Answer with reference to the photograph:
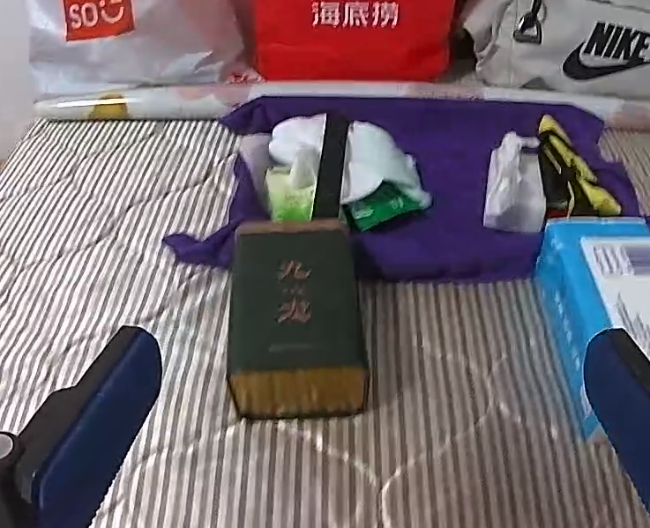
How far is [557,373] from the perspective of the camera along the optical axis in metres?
0.35

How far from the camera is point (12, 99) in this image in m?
0.73

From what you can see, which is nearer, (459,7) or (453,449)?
(453,449)

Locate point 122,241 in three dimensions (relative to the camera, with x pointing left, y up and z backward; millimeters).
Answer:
(174, 15, -444)

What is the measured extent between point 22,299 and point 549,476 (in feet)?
1.34

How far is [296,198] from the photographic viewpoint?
0.43 metres

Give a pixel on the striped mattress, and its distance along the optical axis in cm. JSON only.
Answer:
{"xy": [383, 523], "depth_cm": 28.9}

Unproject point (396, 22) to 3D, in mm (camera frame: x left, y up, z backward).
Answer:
(-76, 264, -550)

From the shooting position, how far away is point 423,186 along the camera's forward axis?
48.0 cm

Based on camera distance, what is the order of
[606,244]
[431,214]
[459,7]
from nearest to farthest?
1. [606,244]
2. [431,214]
3. [459,7]

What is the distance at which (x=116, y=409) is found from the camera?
0.10 meters

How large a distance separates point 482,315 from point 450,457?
11.9 centimetres

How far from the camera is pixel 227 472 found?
310 millimetres

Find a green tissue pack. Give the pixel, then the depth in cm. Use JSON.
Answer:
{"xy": [292, 192], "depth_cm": 43.0}

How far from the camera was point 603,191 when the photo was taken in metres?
0.40

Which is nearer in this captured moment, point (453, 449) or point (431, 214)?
point (453, 449)

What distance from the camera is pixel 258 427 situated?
0.33m

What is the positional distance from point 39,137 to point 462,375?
1.662 feet

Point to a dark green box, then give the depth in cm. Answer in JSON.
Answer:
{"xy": [299, 329], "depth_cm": 30.7}

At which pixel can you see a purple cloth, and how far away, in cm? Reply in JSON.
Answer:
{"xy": [453, 170], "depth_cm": 49.7}

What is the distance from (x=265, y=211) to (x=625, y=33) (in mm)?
456
